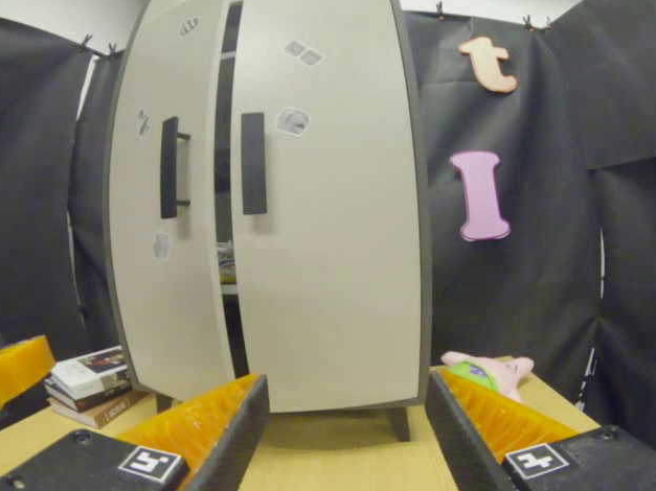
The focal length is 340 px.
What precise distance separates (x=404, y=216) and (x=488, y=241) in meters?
0.62

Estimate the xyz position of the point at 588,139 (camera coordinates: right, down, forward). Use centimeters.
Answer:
(87.5, -41.2, 82.2)

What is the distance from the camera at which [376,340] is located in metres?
0.45

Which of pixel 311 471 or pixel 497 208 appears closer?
pixel 311 471

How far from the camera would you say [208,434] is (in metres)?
0.09

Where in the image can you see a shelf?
(230,289)

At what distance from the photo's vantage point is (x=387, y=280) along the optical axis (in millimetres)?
446

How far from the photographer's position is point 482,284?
94.3 centimetres

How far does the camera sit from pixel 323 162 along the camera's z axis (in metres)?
0.42

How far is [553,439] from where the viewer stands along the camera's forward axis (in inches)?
2.79

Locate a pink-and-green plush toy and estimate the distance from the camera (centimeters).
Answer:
(493,373), 61.6 centimeters

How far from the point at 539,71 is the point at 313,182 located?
1138 millimetres

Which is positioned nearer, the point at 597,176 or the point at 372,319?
the point at 372,319

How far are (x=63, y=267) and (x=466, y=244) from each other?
114.1 centimetres

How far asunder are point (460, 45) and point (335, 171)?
1.01m

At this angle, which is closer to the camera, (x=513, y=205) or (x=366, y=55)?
(x=366, y=55)

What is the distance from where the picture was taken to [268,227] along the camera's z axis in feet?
1.34

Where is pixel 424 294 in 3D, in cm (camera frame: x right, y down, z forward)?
(13.8, 7.9, 46.1)

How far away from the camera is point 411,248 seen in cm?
45.2
